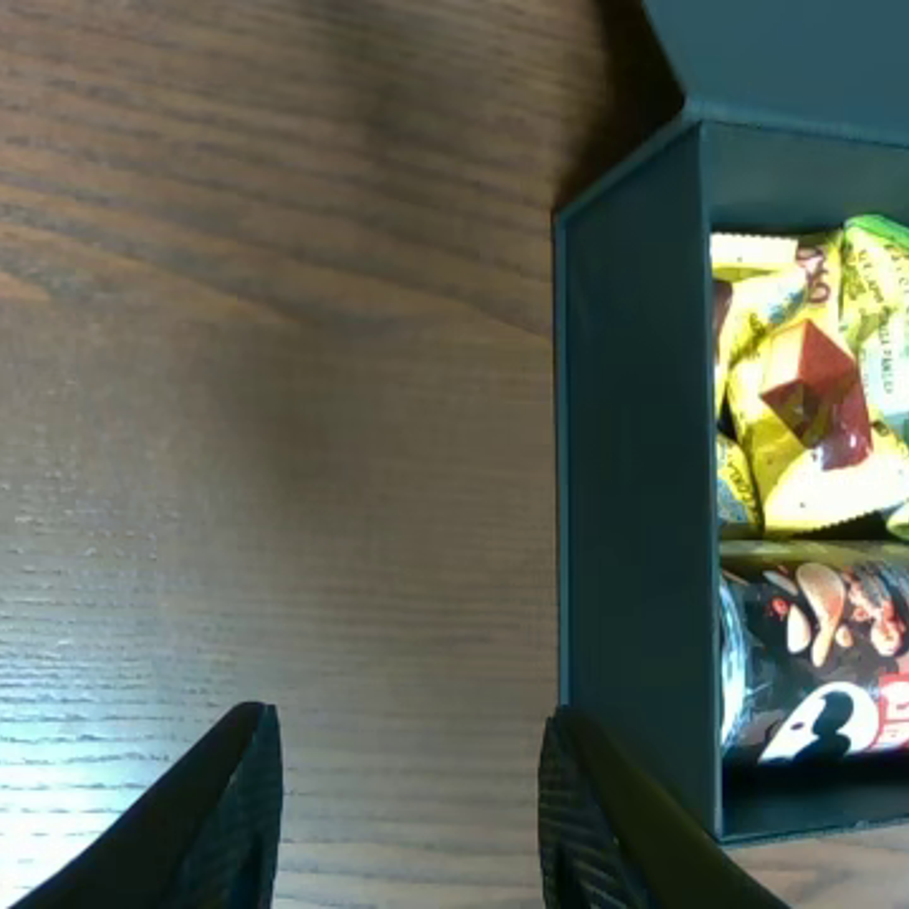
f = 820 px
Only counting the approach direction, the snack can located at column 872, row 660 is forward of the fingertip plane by 10.1 centimeters.
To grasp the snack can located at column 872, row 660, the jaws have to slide right.
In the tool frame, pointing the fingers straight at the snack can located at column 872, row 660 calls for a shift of 12.5 centimeters right and 7.3 centimeters down.
